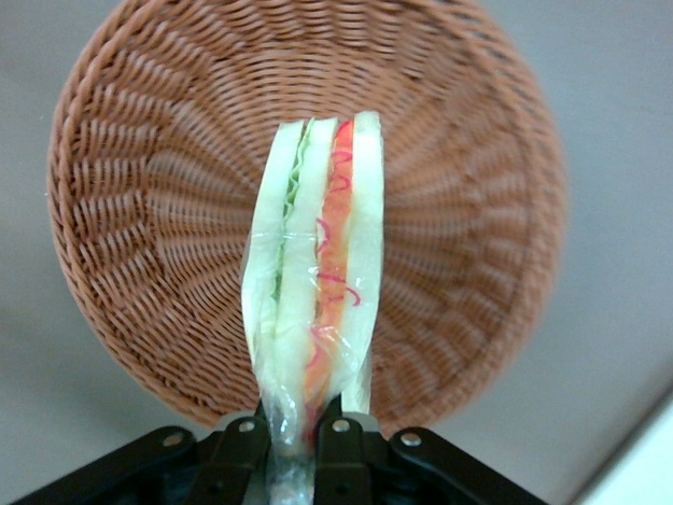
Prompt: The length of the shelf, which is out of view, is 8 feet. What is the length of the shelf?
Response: The shelf is 8 feet long.

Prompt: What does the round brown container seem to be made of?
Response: Woven wicker or rattan

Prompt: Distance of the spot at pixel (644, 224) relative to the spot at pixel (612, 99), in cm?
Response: 8.3 cm

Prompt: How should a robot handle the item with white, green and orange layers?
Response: Hold it gently by the gathered end of its wrapping so the layers don't get squashed.

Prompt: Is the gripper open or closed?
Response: The gripper is mostly closed, with its jaws pinching the end of a clear wrapper.

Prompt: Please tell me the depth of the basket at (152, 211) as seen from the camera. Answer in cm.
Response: 28.6 cm

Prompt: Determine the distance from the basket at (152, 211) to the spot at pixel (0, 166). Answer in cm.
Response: 12.1 cm

